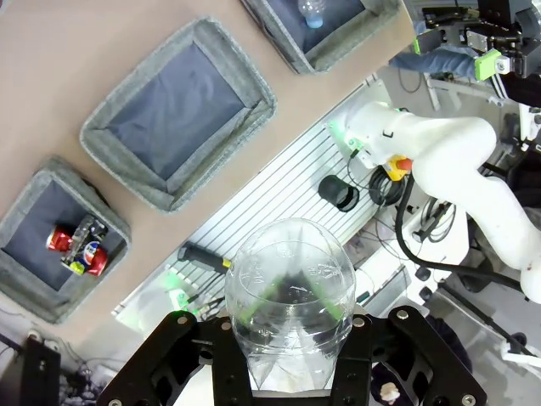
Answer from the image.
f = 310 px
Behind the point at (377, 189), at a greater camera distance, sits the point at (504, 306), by 43 inches.
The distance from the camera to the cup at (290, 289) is 4 inches.
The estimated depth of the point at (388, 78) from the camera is 68 inches.
